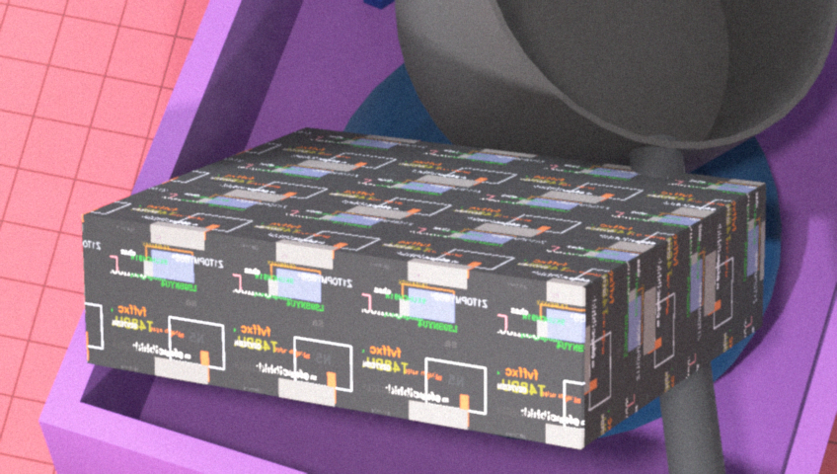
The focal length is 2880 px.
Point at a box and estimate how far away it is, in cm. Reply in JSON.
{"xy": [427, 281], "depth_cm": 105.0}
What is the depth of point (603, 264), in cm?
104.7
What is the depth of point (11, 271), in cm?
130.0
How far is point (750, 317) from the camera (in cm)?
116.4
